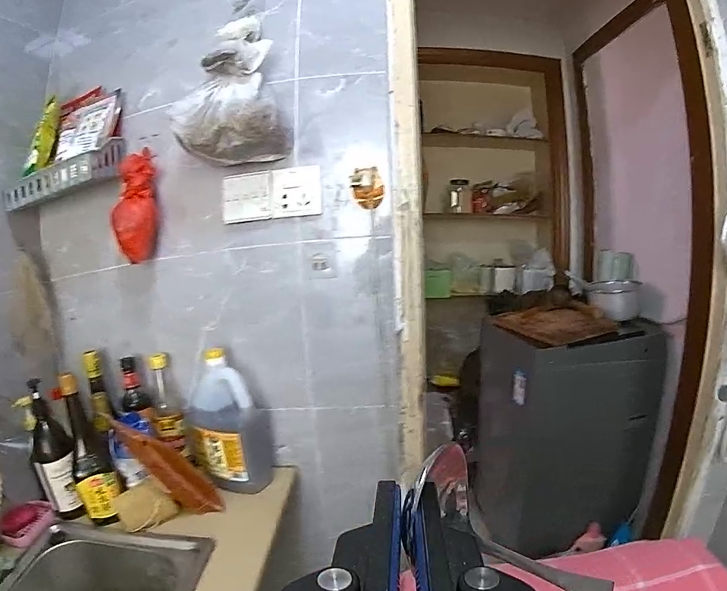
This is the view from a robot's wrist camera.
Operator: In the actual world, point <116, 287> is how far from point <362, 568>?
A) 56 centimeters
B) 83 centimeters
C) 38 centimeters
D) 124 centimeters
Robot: B) 83 centimeters
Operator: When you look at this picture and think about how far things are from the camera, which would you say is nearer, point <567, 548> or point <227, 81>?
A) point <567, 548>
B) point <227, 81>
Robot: B) point <227, 81>
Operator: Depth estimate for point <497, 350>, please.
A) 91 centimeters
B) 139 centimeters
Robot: B) 139 centimeters
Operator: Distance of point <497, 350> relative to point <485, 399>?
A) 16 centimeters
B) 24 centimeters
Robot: B) 24 centimeters
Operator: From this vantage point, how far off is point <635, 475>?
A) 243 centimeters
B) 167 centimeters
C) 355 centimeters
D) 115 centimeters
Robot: D) 115 centimeters
